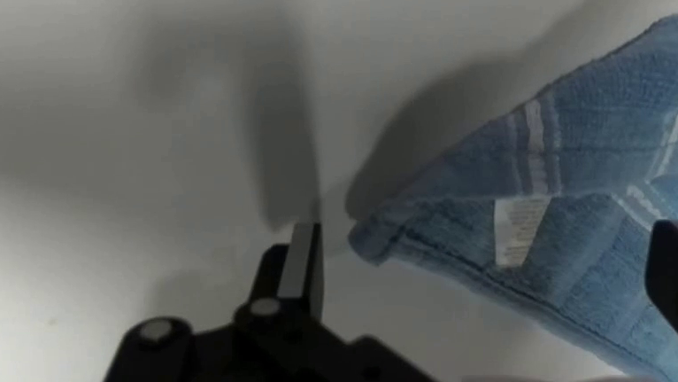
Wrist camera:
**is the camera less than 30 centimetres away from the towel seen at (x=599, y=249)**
Yes

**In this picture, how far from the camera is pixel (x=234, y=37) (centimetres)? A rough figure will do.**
13 centimetres

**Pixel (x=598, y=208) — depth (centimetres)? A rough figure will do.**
21 centimetres

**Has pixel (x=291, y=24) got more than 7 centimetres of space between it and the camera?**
Yes

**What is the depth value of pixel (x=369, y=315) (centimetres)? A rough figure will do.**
19 centimetres

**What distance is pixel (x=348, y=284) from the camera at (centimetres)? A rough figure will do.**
18 centimetres

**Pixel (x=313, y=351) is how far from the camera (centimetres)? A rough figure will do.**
10 centimetres

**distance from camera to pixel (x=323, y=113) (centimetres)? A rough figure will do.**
15 centimetres

